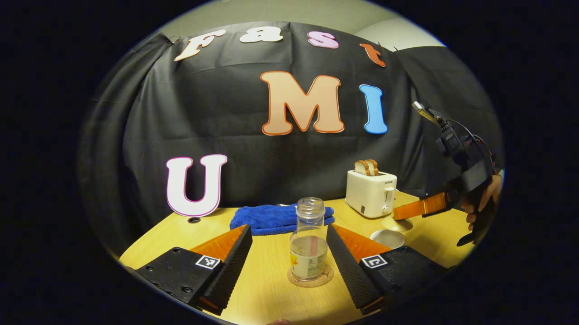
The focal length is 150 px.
Operator: What's the camera's distance to the spot at <167, 155>? Report lengths in cm. Round it.
Robot: 48 cm
Operator: distance camera the spot at <194, 77>
Report lengths in cm. Round it.
Robot: 42 cm
Operator: quick q: the spot at <188, 150> under 25 cm from the cam? (Y/N)
Robot: N
